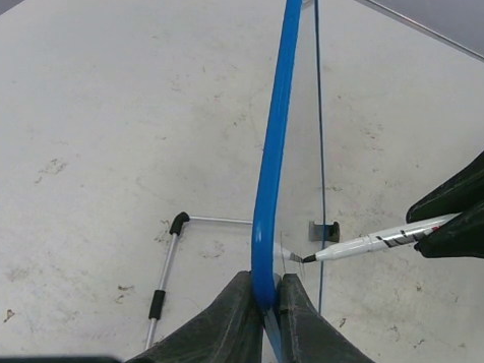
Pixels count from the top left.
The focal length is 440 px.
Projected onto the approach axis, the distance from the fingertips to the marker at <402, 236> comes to 5.8 cm.
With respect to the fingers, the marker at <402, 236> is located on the right.
